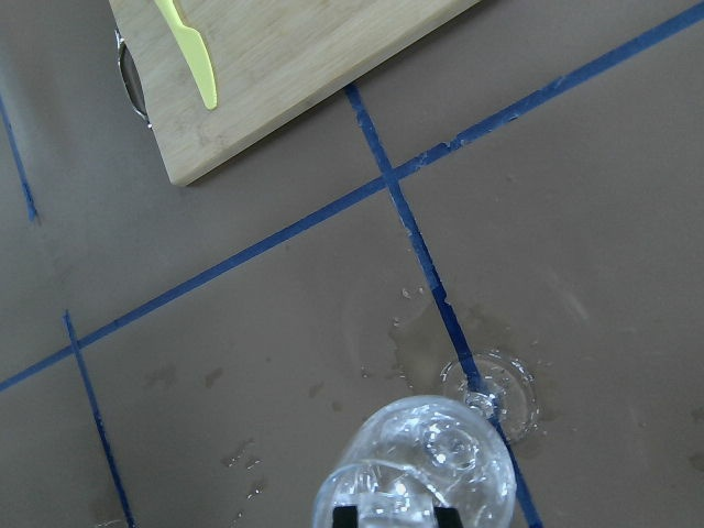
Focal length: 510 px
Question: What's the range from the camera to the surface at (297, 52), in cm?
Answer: Approx. 40.6 centimetres.

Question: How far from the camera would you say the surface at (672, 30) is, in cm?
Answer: Approx. 31.3 centimetres.

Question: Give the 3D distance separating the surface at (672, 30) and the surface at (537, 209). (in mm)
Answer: Approx. 134 millimetres.

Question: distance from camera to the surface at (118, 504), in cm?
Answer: Approx. 53.1 centimetres.

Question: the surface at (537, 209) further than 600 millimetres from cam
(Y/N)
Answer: N.

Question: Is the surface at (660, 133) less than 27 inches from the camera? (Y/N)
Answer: Y.

